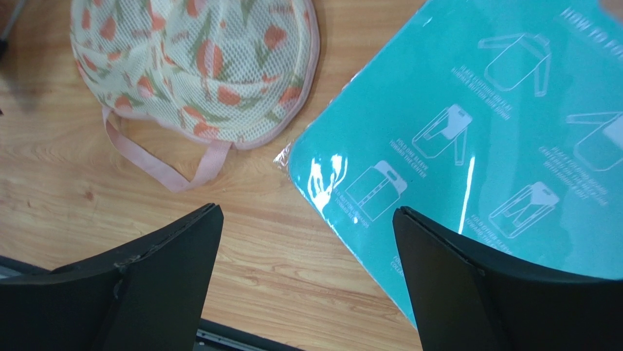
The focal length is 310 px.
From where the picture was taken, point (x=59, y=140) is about 0.424 m away.
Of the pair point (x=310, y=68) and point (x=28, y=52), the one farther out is point (x=28, y=52).
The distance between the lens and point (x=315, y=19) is 0.274 m.
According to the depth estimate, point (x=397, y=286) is 0.268 m from the camera.
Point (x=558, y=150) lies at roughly 0.223 m from the camera.
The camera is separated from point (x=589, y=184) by 0.218 m.
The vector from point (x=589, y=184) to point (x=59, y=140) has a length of 0.577 m.
